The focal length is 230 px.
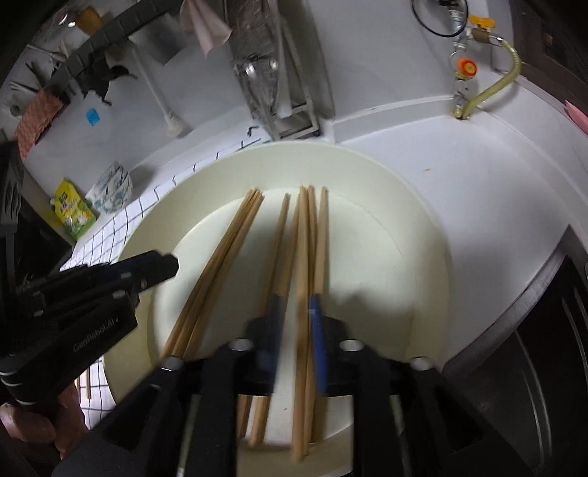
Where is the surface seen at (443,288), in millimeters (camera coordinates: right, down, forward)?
(82, 21, 105)

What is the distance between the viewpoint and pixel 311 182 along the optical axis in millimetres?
235

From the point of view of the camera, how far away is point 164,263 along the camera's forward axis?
13.6cm

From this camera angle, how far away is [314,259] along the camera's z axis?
191 mm

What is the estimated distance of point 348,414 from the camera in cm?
11.8

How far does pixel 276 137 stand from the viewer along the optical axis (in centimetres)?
33.7

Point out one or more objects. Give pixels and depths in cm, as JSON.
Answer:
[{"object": "plate", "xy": [411, 227], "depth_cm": 15.0}]

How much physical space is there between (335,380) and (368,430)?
25 mm

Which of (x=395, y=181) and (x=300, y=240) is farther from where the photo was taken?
(x=300, y=240)

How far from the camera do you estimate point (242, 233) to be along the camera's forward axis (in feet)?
0.754

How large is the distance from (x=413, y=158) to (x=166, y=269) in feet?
1.066

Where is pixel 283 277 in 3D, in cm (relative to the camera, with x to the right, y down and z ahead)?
(-1.0, 2.3, 18.9)

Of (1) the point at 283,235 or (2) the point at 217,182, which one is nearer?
(1) the point at 283,235

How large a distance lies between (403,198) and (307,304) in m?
0.109

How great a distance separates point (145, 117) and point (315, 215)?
1.646ft

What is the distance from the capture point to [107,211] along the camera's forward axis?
383 millimetres

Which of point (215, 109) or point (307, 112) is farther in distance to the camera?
point (215, 109)

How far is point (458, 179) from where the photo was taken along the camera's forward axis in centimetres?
23.2
